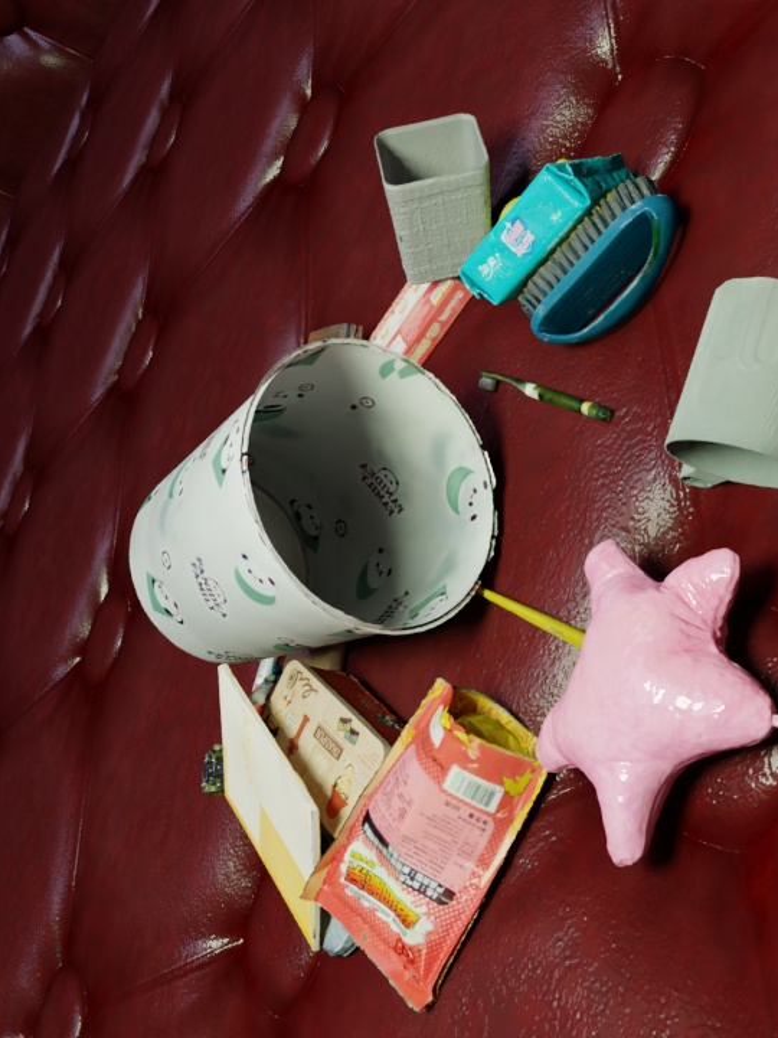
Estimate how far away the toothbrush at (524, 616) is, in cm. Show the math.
Edge pixels: (479, 589), (583, 641)
Real span across the line of sight: about 8.5 cm
Span in the image = sqrt((583 - 479)^2 + (641 - 589)^2) = 116 px
Focal length: about 1320 px
Depth = focal length * real span / span in the image = 1320 * 8.5 / 116 = 96.7 cm
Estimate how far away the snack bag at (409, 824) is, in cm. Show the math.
Edge pixels: (499, 704), (367, 957)
Real span across the line of sight: about 20.2 cm
Span in the image = sqrt((499 - 367)^2 + (957 - 704)^2) = 285 px
Depth = focal length * real span / span in the image = 1320 * 20.2 / 285 = 93.6 cm
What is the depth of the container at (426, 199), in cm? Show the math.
Edge pixels: (422, 121), (456, 277)
Real span across the line of sight: about 14.0 cm
Span in the image = sqrt((456 - 422)^2 + (277 - 121)^2) = 160 px
Depth = focal length * real span / span in the image = 1320 * 14.0 / 160 = 115.5 cm
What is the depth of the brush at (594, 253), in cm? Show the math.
Edge pixels: (669, 196), (541, 340)
Real span across the line of sight: about 14.3 cm
Span in the image = sqrt((669 - 541)^2 + (340 - 196)^2) = 193 px
Depth = focal length * real span / span in the image = 1320 * 14.3 / 193 = 97.8 cm
